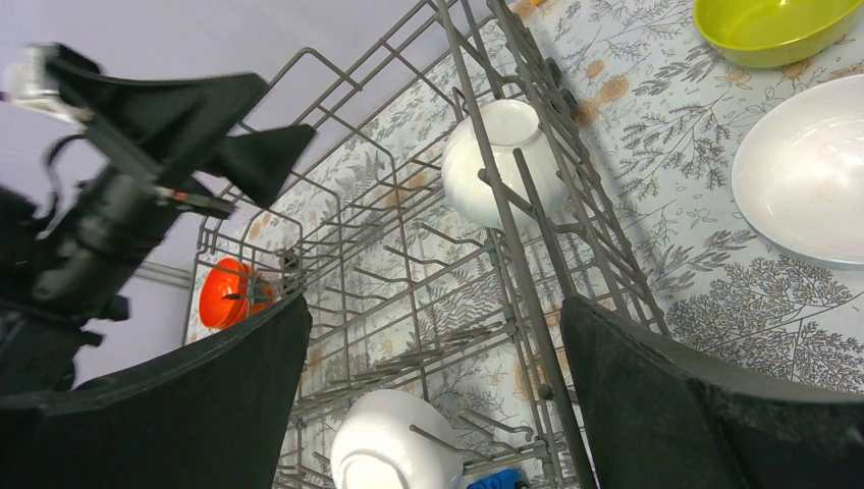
The along-axis distance from the fingertips to the yellow-green bowl at (766, 33) works out to 28.1 cm.
The glossy white bowl at (382, 455) sits 22.2 cm from the gripper's fingertips.
The left/right displacement of the yellow-green bowl at (766, 33) relative to the tool tip is 26.9 cm to the right.
